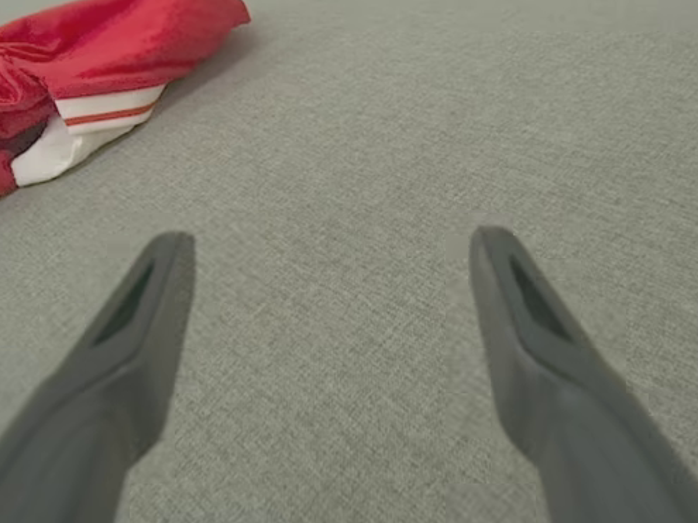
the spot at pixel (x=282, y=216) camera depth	27 cm
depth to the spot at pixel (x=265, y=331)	22 cm
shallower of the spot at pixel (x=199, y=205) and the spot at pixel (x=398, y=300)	the spot at pixel (x=398, y=300)
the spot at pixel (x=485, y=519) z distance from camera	16 cm
